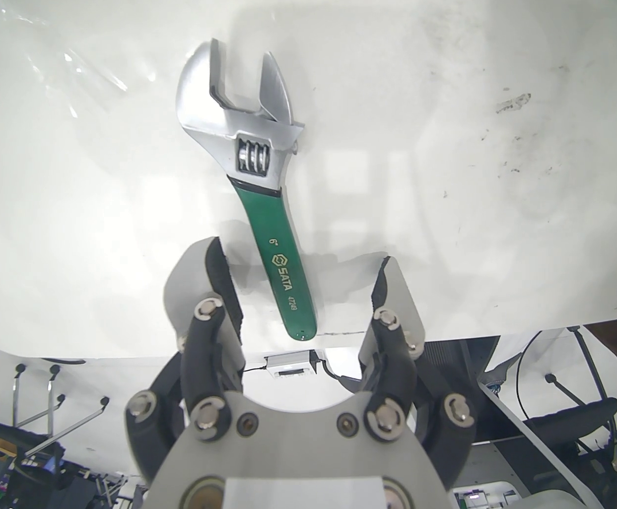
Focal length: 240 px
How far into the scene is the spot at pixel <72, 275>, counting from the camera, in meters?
0.131 meters.
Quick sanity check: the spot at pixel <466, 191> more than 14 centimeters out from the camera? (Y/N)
N.
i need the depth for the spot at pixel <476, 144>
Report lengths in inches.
3.6 inches.
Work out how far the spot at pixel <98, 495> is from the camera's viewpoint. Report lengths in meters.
2.530 meters.
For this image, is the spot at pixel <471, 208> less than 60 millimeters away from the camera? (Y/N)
N.
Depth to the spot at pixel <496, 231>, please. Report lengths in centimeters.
11.6 centimeters.
